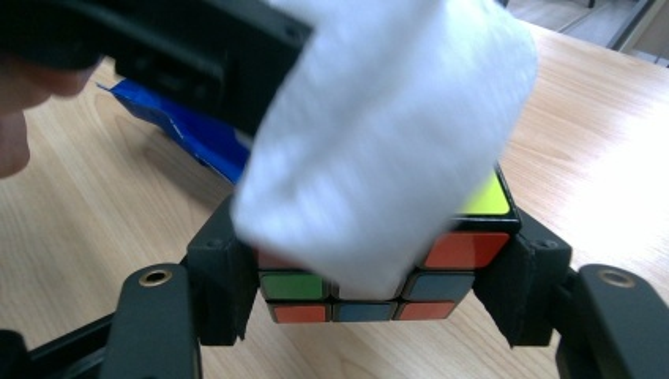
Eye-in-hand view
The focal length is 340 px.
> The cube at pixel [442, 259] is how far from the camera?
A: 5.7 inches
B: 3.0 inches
B: 3.0 inches
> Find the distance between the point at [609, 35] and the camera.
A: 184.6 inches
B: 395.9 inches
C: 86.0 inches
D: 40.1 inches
C: 86.0 inches
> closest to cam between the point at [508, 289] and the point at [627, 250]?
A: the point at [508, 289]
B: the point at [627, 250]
A: the point at [508, 289]
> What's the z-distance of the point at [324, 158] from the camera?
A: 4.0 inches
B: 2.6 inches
B: 2.6 inches
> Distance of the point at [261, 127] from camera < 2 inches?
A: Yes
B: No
B: No
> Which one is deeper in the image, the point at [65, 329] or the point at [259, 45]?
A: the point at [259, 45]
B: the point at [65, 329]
B: the point at [65, 329]
